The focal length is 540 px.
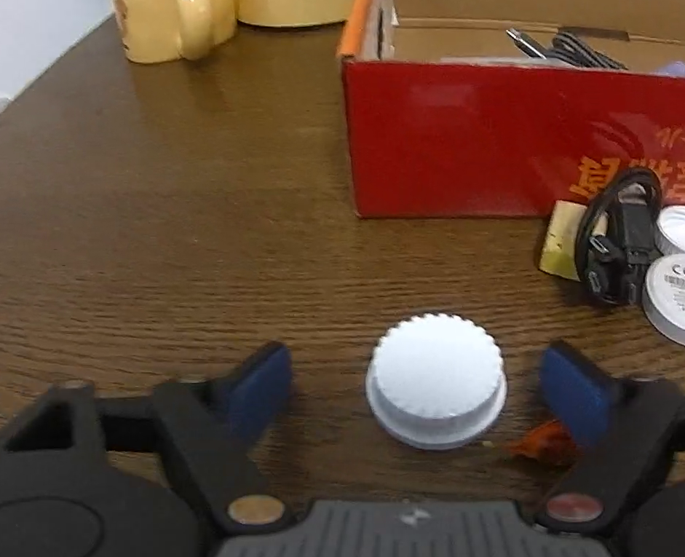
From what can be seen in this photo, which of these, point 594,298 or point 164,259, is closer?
point 594,298

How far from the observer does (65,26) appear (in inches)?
26.15

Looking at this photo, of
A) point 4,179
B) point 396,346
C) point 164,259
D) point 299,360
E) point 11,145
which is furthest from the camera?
point 11,145

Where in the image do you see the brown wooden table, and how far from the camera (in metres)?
[130, 241], 0.230 metres

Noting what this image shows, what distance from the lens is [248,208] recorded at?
23.8cm

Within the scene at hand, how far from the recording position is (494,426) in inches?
6.05

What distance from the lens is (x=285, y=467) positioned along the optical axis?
0.15 meters

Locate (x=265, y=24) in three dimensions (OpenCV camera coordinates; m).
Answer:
(-0.065, -0.196, 0.391)

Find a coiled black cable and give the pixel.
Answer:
(622, 241)

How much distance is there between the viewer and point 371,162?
0.20 m

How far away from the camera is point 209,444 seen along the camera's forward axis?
82 millimetres

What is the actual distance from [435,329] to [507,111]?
8.0 cm

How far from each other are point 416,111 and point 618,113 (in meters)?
0.07

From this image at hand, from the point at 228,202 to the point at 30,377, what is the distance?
0.12 metres

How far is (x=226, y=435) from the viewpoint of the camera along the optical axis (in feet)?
0.28

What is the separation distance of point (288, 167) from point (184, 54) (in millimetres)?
153

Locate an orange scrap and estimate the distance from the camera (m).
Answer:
[541,445], 0.138 m

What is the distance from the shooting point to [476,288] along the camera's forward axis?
0.631ft

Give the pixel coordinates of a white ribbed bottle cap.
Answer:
(436,390)

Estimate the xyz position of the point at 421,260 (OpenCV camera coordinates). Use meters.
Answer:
(0.030, -0.007, 0.206)

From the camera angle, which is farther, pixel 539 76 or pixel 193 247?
pixel 193 247
